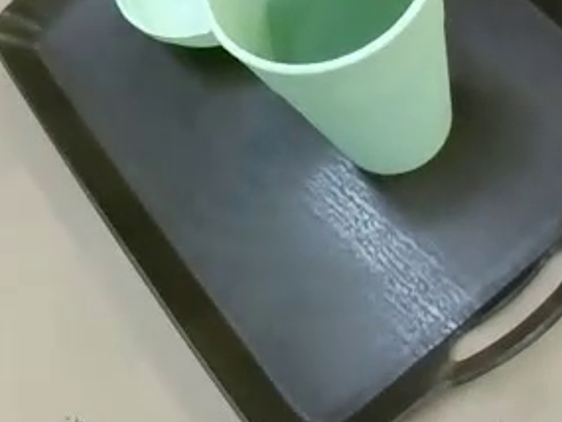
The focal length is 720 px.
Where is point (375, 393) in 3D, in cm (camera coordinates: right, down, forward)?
(4.9, 9.5, 36.1)

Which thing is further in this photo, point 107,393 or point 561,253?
point 107,393

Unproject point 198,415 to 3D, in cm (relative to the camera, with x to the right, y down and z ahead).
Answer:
(-4.7, 11.6, 39.5)

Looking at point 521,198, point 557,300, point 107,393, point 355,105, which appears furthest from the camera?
point 107,393

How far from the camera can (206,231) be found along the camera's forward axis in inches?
16.22

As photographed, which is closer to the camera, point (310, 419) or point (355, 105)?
point (355, 105)

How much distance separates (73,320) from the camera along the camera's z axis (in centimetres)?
43.5

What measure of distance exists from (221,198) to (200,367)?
9.9cm

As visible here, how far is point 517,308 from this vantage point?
13.29 inches

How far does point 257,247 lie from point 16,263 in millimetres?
177

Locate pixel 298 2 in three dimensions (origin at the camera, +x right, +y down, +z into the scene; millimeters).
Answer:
(8, -94, 314)

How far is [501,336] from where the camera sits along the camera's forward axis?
1.094ft

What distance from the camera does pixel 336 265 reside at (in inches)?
15.07

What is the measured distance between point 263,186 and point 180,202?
0.172 ft

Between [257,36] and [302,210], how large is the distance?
127mm

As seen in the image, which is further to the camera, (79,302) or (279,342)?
(79,302)

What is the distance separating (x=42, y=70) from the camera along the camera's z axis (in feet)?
1.567

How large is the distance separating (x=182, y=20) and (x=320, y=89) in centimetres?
17.9

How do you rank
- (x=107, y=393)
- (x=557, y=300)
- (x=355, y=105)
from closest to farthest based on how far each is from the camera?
(x=355, y=105) → (x=557, y=300) → (x=107, y=393)

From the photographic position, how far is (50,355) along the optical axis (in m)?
0.436

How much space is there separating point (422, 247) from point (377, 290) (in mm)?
33

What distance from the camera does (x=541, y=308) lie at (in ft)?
1.031

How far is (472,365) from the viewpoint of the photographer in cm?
32.2
